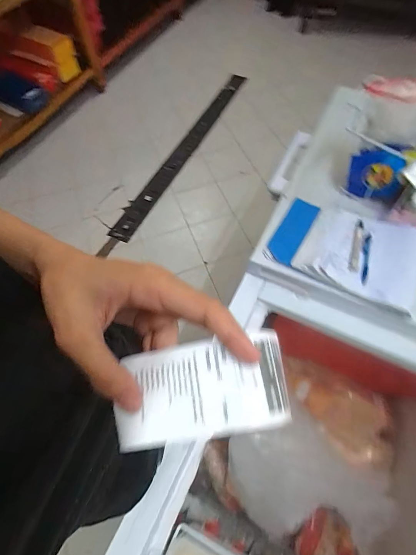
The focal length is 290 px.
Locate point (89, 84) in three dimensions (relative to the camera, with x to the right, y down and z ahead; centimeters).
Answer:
(-90.7, -147.5, 225.6)

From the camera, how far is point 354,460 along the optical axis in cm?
88.2

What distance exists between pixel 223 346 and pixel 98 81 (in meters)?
2.77

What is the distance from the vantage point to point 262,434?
790mm

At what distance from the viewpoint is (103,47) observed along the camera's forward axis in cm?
227.8

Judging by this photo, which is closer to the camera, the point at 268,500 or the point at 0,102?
the point at 268,500

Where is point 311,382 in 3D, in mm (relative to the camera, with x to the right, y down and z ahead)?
(351, 358, 1003)

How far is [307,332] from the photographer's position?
1.12 meters

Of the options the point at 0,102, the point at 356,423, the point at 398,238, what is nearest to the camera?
the point at 398,238

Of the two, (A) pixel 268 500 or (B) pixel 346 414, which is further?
(B) pixel 346 414

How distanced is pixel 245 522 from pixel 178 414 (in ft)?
3.06

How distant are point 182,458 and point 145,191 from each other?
175.7 cm

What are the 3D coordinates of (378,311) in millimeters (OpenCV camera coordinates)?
(359, 72, 622)

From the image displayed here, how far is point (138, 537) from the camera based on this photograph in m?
0.50

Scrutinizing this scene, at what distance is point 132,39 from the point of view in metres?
2.07

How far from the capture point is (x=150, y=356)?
20.7 cm

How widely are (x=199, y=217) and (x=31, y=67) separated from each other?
5.603ft

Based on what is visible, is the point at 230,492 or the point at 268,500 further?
the point at 230,492

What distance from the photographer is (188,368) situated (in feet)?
0.65

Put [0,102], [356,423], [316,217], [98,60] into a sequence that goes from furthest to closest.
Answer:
[98,60] > [0,102] > [356,423] > [316,217]

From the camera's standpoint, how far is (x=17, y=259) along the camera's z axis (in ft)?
0.86

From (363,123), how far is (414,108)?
9.7cm
